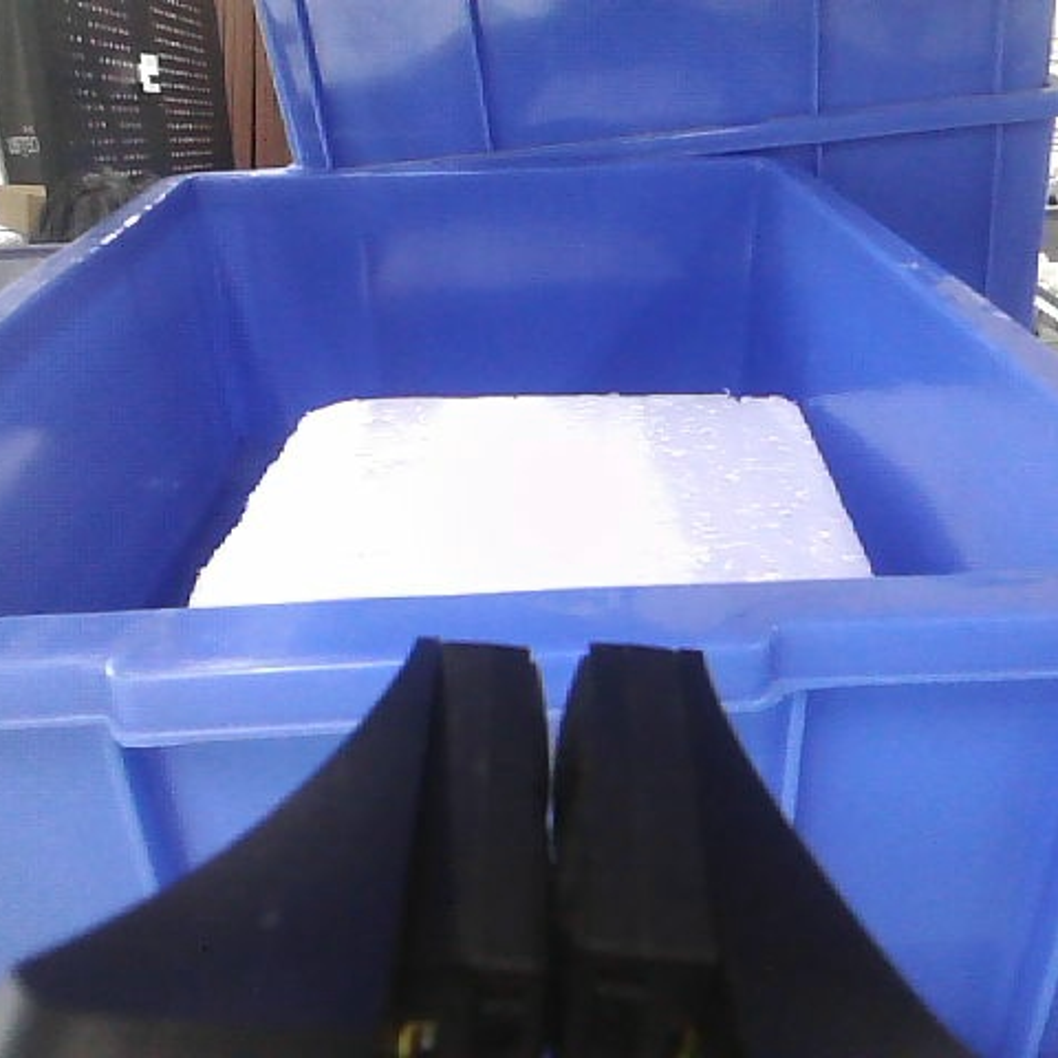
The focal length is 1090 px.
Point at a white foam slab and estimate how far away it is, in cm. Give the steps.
Pixel: (538, 497)
Edges: (245, 504), (831, 479)
Apparent size = √((831 - 245)² + (504 - 479)²) = 587 px
True size ≈ 24.2 cm
Distance = focal length · true size / apparent size = 1090 · 24.2 / 587 = 44.9 cm
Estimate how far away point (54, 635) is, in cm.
20.7
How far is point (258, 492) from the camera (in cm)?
47.0
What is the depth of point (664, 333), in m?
0.650
